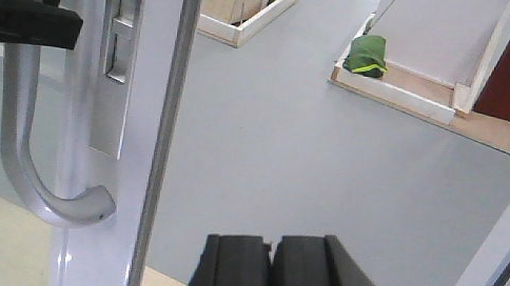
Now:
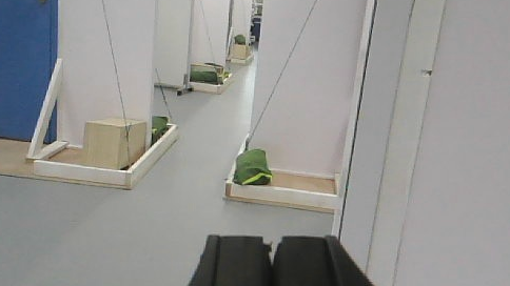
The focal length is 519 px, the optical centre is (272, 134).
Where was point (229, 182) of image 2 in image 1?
[338, 65]
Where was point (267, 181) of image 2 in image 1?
[379, 75]
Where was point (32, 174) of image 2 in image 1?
hidden
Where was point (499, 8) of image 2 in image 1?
out of view
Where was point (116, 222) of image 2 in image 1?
[215, 80]
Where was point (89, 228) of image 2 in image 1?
[188, 80]
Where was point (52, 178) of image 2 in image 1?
hidden
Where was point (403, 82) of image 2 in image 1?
out of view
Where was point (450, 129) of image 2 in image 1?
out of view
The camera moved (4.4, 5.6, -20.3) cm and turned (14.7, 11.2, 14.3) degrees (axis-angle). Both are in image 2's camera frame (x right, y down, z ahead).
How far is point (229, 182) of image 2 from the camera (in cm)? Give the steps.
In image 1: (338, 65)
Lens distortion: small
Corrected for the turn = (338, 65) rotated by (-14.7, -11.2, -14.3) degrees = (234, 197)
Disparity in y = 197 − 182 = 15 px
Pixels from centre = 197 − 134 = 63 px
Depth = (focal length × move down − pixels from centre × move ahead) ÷ disparity = (519 × 5.6 − 63 × (-20.3)) ÷ 15 = (2906.4 − (-1278.9)) ÷ 15 = 4185.3 ÷ 15 = 279.0 cm
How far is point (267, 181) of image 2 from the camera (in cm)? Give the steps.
In image 1: (379, 75)
Lens distortion: small
Corrected for the turn = (379, 75) rotated by (-14.7, -11.2, -14.3) degrees = (276, 196)
Disparity in y = 196 − 181 = 15 px
Pixels from centre = 196 − 134 = 62 px
Depth = (focal length × move down − pixels from centre × move ahead) ÷ disparity = (519 × 5.6 − 62 × (-20.3)) ÷ 15 = (2906.4 − (-1258.6)) ÷ 15 = 4165 ÷ 15 = 277.7 cm
